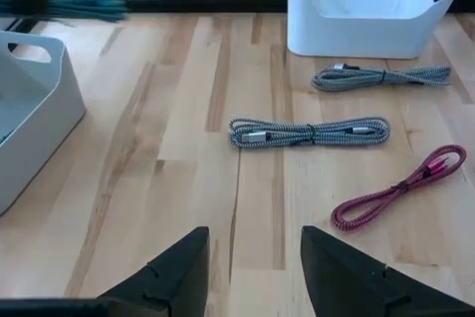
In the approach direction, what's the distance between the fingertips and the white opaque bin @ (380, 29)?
I'd say 34.9 centimeters.

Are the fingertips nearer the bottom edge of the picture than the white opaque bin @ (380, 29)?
Yes.

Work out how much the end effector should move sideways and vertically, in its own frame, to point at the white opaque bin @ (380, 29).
Shift 18.4 centimeters right and 9.9 centimeters up.

